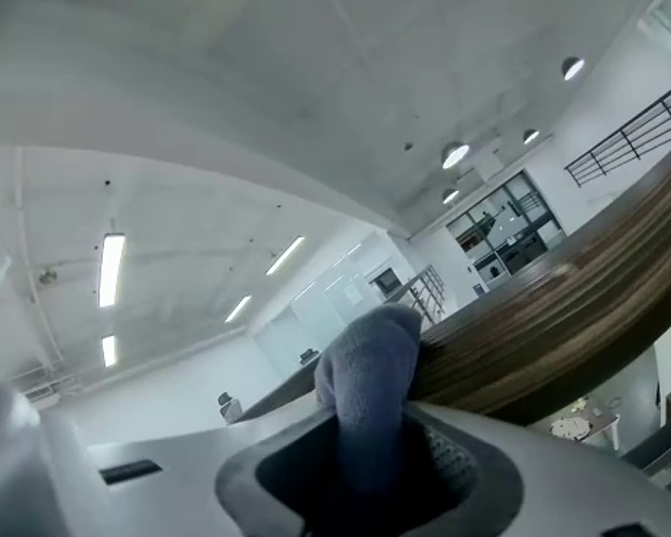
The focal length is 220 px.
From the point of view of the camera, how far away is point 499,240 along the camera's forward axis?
642.9cm

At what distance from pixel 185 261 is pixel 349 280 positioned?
12.094 ft

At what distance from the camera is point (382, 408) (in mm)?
88

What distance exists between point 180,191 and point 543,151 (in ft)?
31.372

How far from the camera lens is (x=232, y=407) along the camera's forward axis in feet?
10.998

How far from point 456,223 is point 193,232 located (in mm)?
7724

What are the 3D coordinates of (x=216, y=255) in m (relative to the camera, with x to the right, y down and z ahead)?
(-2.563, -0.316, 4.509)

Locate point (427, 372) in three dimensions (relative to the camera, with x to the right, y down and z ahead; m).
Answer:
(0.061, 0.070, 0.128)

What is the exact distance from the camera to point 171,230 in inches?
132.36

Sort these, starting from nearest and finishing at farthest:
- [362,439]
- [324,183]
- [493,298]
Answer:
[362,439], [493,298], [324,183]

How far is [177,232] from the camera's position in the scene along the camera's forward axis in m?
3.466

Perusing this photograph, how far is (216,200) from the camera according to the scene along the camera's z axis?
11.501 ft

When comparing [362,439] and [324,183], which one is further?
[324,183]

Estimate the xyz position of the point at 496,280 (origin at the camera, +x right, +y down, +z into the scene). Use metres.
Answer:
(5.681, 0.288, 6.482)

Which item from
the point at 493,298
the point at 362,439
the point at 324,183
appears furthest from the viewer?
the point at 324,183

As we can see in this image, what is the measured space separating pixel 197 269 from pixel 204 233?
3.344ft

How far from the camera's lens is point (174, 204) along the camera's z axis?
3.018m

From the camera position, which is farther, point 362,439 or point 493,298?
point 493,298

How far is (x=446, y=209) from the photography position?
696.4cm

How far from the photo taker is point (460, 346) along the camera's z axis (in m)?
0.118

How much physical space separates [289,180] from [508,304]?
73.92 inches

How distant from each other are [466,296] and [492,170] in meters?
4.227
